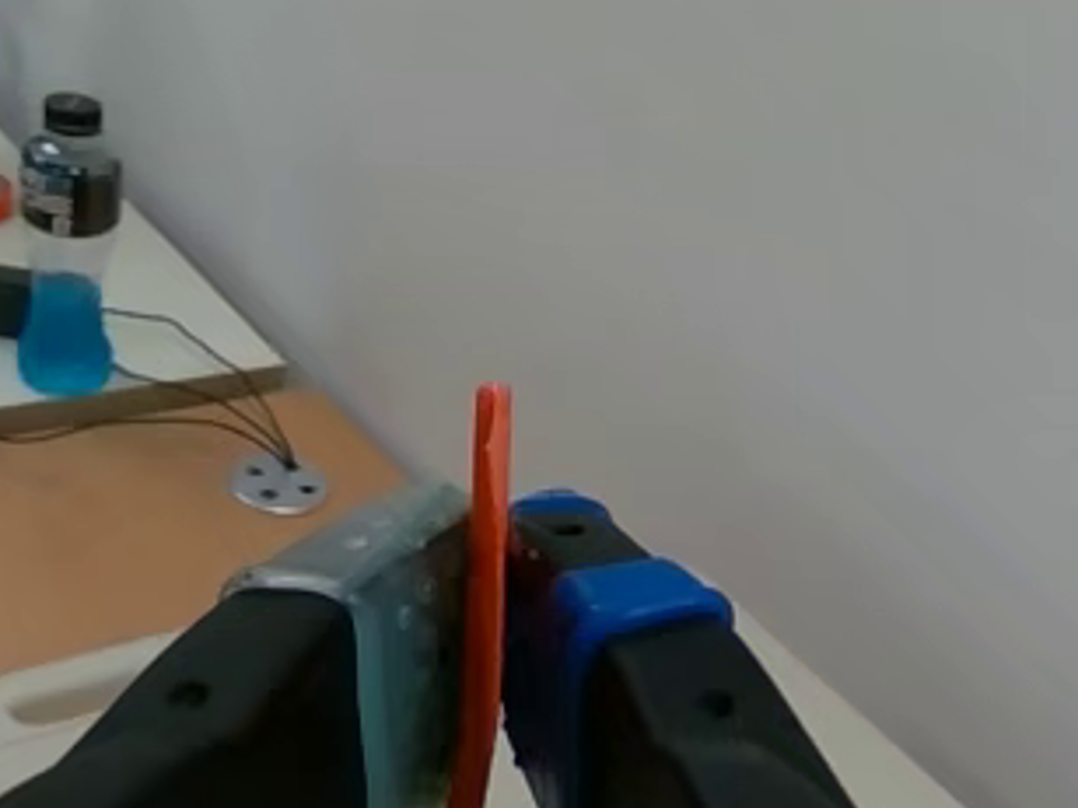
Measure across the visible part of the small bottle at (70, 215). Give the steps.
Physical size ≈ 22.7 cm
Edges: (67, 393), (73, 93)
Size in pixels = √((73 - 67)² + (393 - 93)²) = 300 px
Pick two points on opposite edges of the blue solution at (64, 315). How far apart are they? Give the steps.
Physical size ≈ 9.0 cm
Edges: (64, 274), (64, 393)
Size in pixels = 393 - 274 = 119 px
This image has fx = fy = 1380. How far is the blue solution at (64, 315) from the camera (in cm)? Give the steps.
Distance = focal length · physical size / size in pixels = 1380 · 9.0 / 119 = 104.4 cm
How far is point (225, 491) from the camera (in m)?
1.00
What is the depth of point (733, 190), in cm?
77.6
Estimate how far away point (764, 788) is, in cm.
7.9
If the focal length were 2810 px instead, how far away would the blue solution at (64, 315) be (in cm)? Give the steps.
Distance = focal length · physical size / size in pixels = 2810 · 9.0 / 119 = 212.5 cm
